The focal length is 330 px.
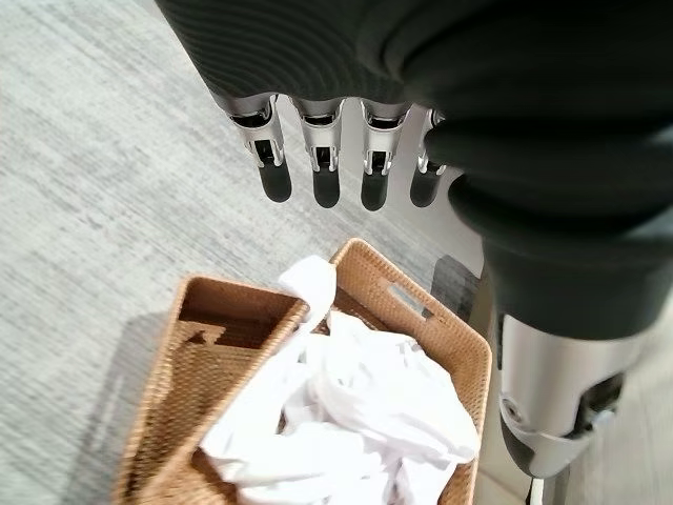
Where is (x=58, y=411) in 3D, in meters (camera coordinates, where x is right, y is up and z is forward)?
(-0.350, -0.172, 0.404)

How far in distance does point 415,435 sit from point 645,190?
1.166 ft

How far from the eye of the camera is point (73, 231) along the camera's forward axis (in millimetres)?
515

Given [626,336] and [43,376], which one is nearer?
[626,336]

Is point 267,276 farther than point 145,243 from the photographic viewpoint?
Yes

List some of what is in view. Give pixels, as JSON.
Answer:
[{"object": "basket", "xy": [463, 342]}]

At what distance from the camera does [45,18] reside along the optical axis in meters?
0.685

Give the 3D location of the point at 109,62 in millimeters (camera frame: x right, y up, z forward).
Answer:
(-508, 456, 714)

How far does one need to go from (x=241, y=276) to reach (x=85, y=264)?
0.761ft

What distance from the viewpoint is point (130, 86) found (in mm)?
712

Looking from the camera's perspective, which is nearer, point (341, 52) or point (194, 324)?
point (341, 52)

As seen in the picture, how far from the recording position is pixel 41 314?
44.5 centimetres

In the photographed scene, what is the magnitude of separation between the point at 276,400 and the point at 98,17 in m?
0.971

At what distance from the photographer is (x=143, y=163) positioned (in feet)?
2.087

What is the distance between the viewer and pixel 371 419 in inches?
13.69

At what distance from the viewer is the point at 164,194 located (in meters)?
0.627

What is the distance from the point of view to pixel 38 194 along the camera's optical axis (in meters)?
0.518

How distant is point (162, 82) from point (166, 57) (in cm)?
10.2
